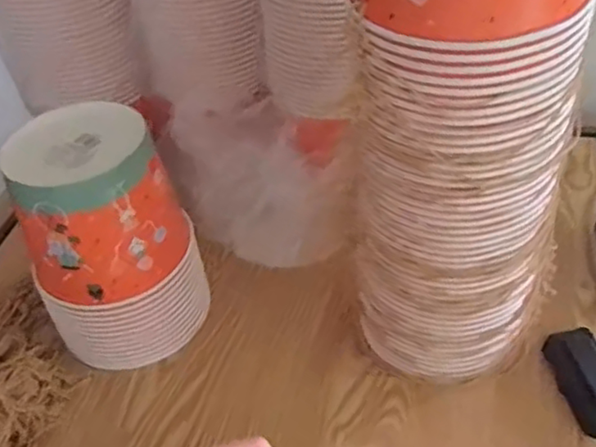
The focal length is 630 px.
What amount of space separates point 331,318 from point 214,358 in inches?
5.09

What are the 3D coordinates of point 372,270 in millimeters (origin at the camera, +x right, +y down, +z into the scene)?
(66, 41, 558)

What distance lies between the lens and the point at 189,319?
68.5cm

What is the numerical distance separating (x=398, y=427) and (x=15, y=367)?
37.0 centimetres

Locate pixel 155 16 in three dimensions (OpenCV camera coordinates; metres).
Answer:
(-0.157, -0.227, 0.691)

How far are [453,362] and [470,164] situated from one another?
22.5cm

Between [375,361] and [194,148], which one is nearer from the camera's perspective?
[375,361]

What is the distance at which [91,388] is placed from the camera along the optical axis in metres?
0.637

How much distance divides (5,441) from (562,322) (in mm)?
542

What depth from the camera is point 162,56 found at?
0.716 m

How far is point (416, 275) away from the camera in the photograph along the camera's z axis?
526 mm

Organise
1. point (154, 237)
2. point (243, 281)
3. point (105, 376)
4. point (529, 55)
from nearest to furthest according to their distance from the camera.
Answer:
point (529, 55) < point (154, 237) < point (105, 376) < point (243, 281)

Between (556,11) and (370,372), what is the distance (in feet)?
1.229

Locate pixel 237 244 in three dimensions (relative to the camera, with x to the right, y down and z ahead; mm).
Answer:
(-69, 24, 712)

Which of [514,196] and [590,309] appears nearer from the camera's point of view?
[514,196]

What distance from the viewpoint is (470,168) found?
1.446ft

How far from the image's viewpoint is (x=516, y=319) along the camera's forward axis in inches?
22.46

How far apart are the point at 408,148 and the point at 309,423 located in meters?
0.287

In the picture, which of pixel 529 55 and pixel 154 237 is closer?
pixel 529 55

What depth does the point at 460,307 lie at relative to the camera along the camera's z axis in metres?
0.535

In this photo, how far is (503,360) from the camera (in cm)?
59.9

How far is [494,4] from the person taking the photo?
36.7 centimetres

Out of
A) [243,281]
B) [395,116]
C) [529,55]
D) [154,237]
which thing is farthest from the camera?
[243,281]
